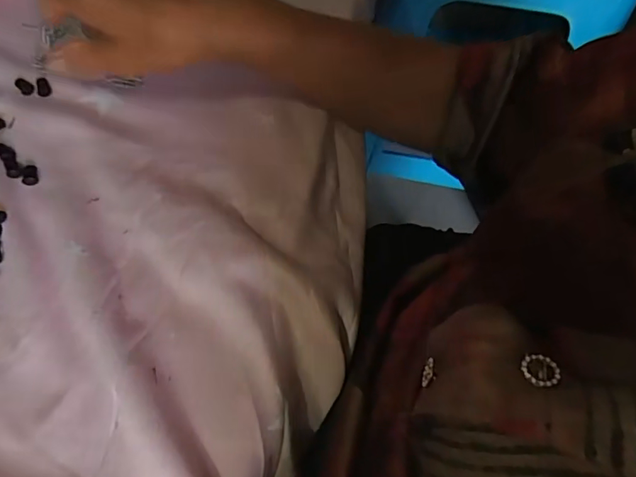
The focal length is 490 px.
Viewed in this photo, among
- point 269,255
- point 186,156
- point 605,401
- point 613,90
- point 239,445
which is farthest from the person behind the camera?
point 186,156

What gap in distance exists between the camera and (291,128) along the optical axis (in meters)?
0.355

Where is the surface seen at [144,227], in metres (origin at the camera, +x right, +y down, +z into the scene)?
(-0.111, -0.007, 0.302)

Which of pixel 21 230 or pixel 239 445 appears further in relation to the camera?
pixel 21 230

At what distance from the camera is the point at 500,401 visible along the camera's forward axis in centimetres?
15.8

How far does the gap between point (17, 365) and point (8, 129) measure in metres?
0.177

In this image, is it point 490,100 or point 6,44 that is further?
point 6,44

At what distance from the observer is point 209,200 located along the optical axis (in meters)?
0.318

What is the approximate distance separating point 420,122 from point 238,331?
19.6cm

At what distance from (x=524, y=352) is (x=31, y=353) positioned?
0.809 feet

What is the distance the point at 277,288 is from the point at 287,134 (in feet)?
0.409

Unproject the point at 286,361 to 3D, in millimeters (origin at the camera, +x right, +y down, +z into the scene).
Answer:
(-19, 70, 279)

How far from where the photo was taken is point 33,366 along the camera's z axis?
25.9 cm

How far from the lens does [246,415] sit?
0.860 ft

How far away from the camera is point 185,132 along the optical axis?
0.347 metres

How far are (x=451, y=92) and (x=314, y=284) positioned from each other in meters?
0.159

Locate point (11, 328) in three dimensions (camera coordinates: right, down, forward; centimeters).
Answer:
(-17.5, 5.1, 26.7)

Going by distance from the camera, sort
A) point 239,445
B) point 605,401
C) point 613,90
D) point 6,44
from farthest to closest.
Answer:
point 6,44 → point 239,445 → point 613,90 → point 605,401

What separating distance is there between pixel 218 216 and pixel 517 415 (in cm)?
21.0

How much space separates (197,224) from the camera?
0.985 feet

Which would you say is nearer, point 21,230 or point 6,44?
point 21,230

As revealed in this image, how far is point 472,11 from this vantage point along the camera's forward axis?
628 mm

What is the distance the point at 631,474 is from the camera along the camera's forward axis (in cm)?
14.1
